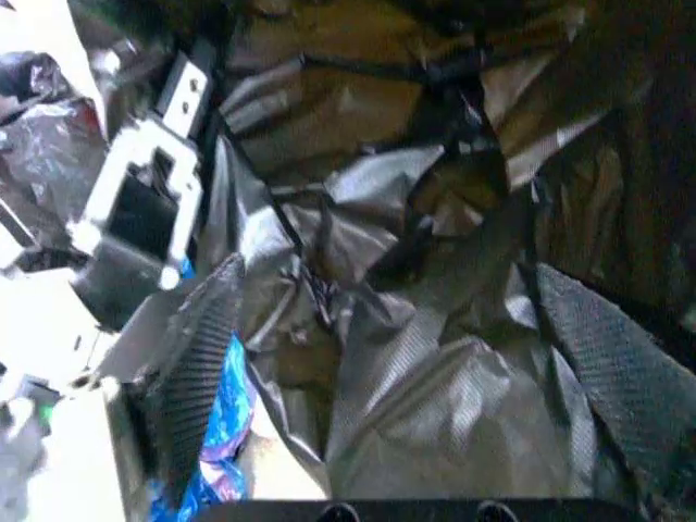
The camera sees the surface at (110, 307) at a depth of 15 cm.
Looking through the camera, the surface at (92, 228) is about 14 cm away.
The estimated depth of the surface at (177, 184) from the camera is 16 cm.
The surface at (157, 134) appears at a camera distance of 16 cm.
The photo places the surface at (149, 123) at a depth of 16 cm.
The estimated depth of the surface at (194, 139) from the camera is 18 cm.
